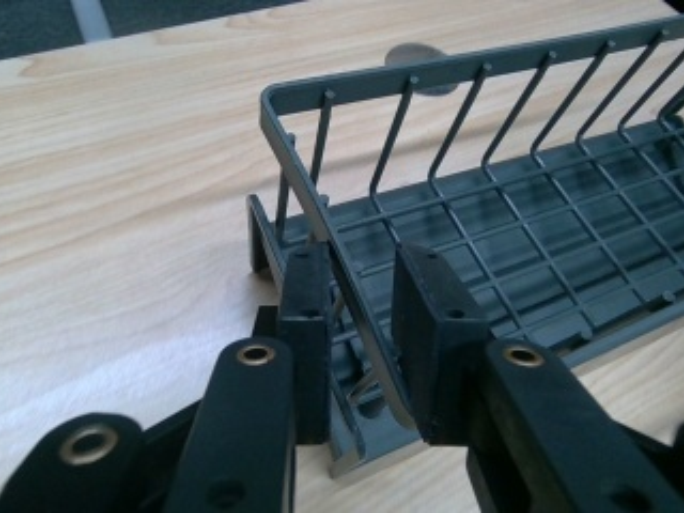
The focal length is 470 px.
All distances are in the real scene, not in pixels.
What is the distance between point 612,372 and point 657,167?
11.5 centimetres

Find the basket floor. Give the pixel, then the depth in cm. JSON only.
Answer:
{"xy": [556, 238], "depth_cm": 22.5}

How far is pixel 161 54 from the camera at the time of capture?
0.873 feet

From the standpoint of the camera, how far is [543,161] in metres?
0.246

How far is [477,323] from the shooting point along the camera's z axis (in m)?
0.078

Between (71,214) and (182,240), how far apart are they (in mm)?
53

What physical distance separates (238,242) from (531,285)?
13.5 cm

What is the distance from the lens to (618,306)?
214mm

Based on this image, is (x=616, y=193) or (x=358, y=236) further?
(x=616, y=193)

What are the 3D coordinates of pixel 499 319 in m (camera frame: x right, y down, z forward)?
(0.067, 0.027, 0.203)

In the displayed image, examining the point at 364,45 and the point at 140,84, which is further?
the point at 364,45

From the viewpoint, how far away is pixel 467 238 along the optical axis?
0.204m

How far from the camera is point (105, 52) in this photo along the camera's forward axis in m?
0.258

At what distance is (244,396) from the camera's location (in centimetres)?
6.1

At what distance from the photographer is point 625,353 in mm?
223

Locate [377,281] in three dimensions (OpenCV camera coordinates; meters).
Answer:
(0.014, 0.010, 0.193)

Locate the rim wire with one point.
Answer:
[334, 257]

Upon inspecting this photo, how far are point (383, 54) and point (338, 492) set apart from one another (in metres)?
0.254

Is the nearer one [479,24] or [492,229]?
[492,229]
